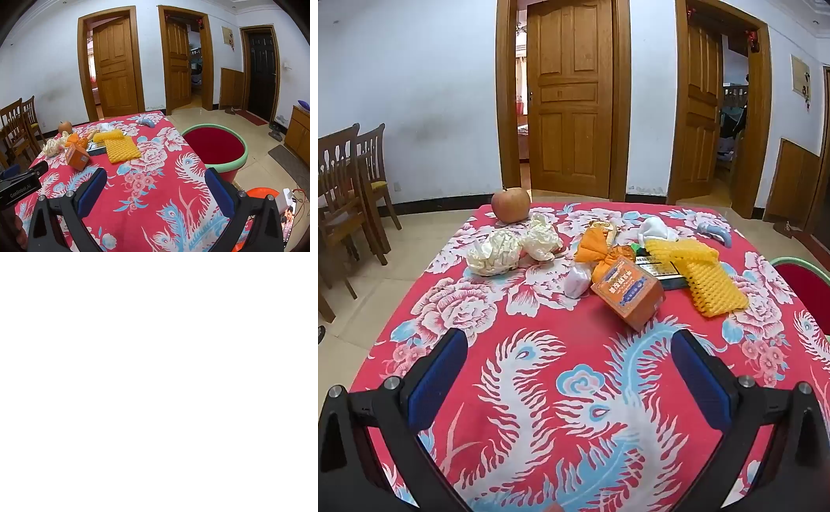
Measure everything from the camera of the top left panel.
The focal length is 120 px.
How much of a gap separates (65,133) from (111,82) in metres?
1.922

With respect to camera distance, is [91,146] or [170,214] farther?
[91,146]

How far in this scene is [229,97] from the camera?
210.3cm

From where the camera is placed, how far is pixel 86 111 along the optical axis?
1732mm

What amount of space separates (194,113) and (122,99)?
1370mm

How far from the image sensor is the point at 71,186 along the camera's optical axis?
19.2 centimetres

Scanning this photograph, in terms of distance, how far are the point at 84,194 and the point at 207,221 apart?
165 mm

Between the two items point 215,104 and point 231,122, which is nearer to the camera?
point 231,122

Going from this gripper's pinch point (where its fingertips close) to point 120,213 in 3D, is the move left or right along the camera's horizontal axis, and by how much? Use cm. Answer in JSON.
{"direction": "left", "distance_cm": 5.7}

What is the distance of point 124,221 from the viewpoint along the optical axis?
140 millimetres

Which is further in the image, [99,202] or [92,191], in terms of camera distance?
[99,202]

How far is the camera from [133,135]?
37.7 centimetres

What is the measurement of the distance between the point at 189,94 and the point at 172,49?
1114 millimetres

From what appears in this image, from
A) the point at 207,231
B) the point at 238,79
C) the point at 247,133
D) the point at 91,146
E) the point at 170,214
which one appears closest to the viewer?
the point at 207,231

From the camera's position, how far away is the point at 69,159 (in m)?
0.211

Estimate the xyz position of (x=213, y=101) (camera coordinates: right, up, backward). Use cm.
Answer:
(116.9, 67.2, -212.9)

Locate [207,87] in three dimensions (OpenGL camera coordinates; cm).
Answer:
(102.0, 92.7, -203.3)

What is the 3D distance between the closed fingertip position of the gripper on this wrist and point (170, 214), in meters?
0.088

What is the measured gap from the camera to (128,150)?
0.279 m

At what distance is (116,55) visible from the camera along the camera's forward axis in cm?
166.8

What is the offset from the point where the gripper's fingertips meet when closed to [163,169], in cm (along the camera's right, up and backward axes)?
(1.4, -3.5, -10.9)

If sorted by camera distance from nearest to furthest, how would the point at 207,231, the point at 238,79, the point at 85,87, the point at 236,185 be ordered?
the point at 207,231
the point at 236,185
the point at 85,87
the point at 238,79

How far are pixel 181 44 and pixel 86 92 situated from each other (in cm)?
205.4

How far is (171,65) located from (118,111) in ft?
4.372

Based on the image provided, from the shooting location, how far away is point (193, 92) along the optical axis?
11.560 ft

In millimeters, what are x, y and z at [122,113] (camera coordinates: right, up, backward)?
(-644, 410, -2202)

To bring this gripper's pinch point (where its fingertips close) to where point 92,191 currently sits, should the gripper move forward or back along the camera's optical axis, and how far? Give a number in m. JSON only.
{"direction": "back", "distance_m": 0.054}
